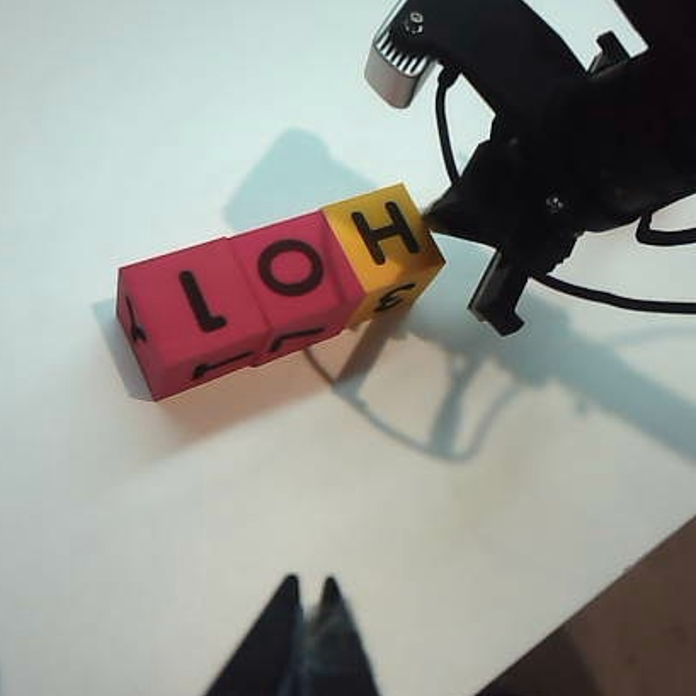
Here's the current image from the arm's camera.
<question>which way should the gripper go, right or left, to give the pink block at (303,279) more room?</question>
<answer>right</answer>
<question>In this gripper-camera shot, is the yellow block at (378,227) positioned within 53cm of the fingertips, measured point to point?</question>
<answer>yes</answer>
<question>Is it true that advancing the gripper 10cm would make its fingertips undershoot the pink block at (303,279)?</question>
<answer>yes</answer>
